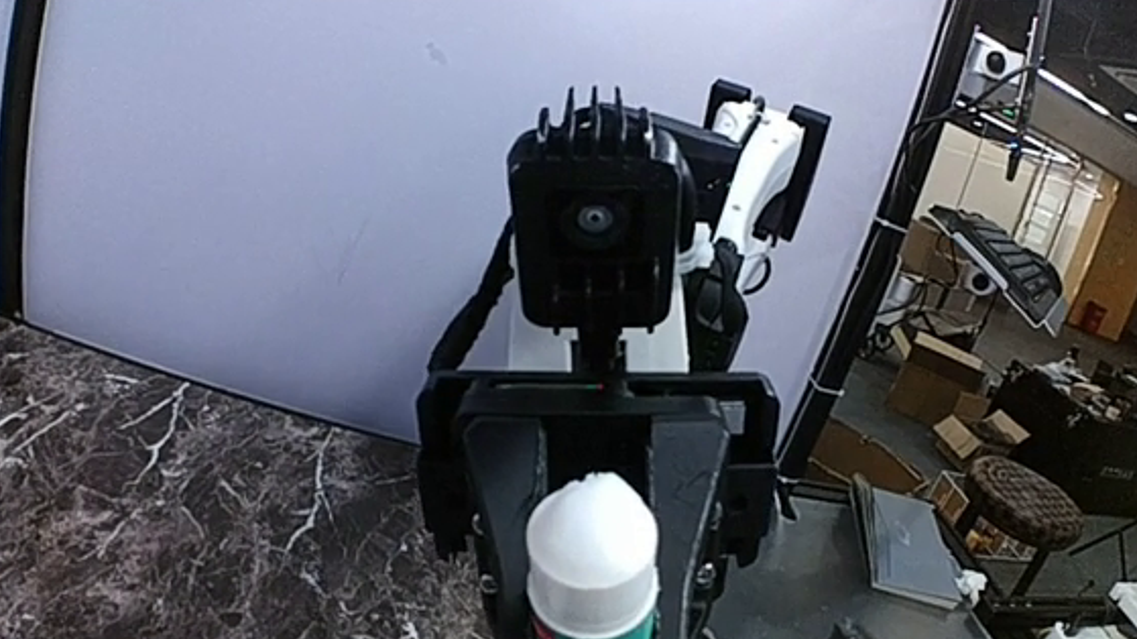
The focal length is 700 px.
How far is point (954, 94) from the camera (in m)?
0.67
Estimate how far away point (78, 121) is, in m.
0.64
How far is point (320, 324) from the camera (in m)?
0.74
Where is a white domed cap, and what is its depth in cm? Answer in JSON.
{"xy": [592, 530], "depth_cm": 10.7}
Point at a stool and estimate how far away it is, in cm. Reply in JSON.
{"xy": [1007, 493], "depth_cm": 130.3}
